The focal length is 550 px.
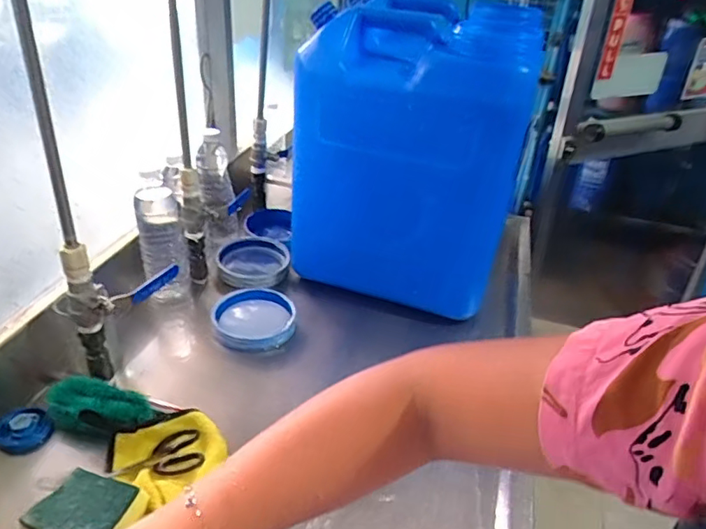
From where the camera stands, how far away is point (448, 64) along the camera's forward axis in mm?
686

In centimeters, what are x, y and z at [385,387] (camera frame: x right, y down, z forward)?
(2.1, 8.1, 36.1)

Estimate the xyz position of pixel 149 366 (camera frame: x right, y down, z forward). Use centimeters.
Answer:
(-33.8, 17.0, 90.8)

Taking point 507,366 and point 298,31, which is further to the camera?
point 298,31

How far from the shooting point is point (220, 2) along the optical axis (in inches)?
41.82

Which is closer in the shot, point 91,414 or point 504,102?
point 91,414

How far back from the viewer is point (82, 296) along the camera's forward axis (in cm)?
60.6

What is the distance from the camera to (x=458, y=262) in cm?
85.4

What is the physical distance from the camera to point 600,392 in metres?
0.27

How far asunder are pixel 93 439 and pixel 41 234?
0.982ft

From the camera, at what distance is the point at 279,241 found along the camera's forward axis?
0.98 meters

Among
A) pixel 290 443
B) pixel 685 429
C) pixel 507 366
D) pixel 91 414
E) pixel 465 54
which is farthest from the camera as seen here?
pixel 465 54

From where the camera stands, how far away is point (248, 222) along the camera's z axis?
1.03 metres

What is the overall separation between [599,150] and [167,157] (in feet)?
3.35

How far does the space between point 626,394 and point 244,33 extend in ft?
3.70

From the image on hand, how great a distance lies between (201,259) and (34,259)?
22.9 cm

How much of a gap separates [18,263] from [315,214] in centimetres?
40.9

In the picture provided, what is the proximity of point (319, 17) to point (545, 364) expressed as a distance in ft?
2.00

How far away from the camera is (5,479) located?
788 mm

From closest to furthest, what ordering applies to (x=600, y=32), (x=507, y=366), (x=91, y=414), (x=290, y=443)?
(x=507, y=366), (x=290, y=443), (x=91, y=414), (x=600, y=32)

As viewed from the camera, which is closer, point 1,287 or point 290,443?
point 290,443

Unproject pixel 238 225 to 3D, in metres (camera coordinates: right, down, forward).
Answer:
(-0.208, -0.072, 0.995)

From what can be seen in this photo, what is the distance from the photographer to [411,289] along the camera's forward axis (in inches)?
33.68
